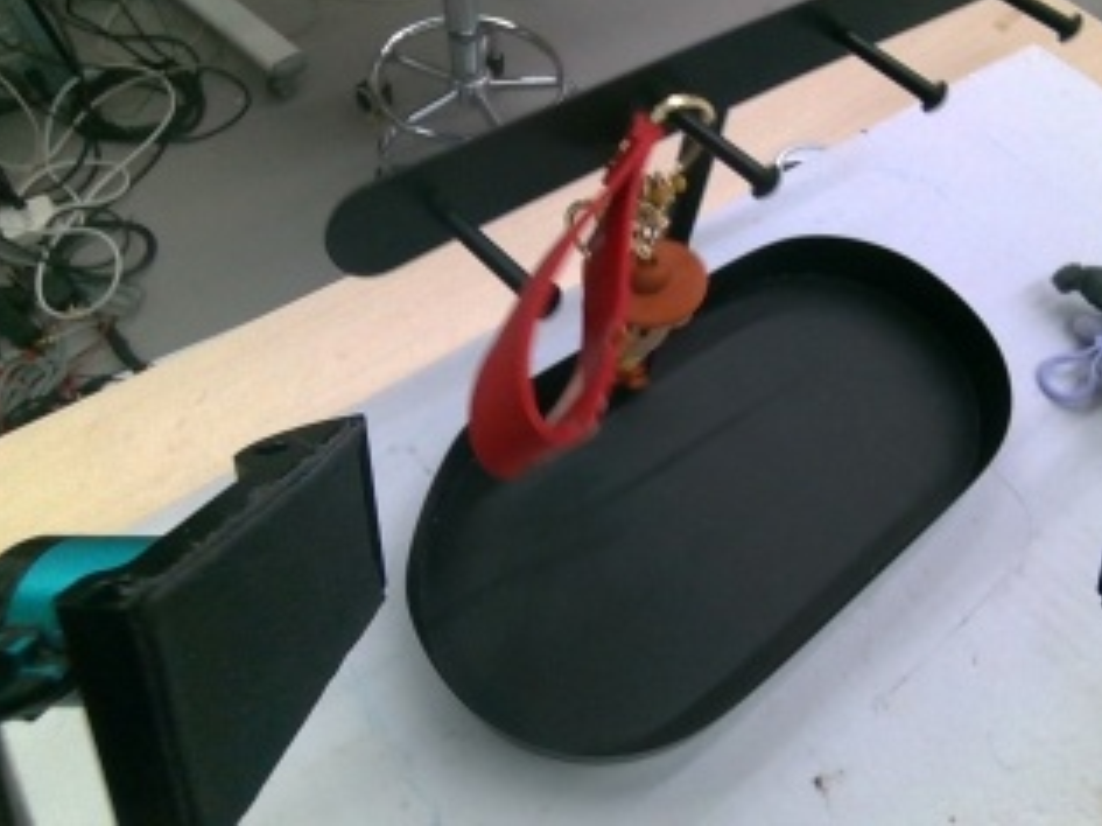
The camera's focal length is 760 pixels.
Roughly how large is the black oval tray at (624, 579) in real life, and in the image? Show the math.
Actual size: about 29.4 cm
Edges: (442, 670), (981, 325)
Apparent size = sqrt((981 - 442)^2 + (670 - 325)^2) = 640 px
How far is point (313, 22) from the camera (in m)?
1.457
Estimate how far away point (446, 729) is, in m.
0.280
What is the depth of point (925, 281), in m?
0.390
